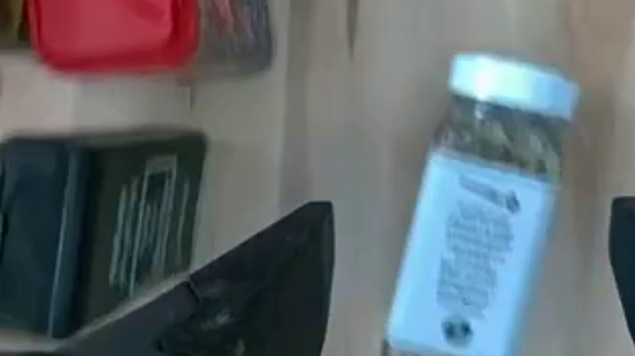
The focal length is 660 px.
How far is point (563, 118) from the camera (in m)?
0.211
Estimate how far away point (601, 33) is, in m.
0.246
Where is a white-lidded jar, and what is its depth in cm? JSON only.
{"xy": [488, 191], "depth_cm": 20.5}
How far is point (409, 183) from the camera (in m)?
0.254
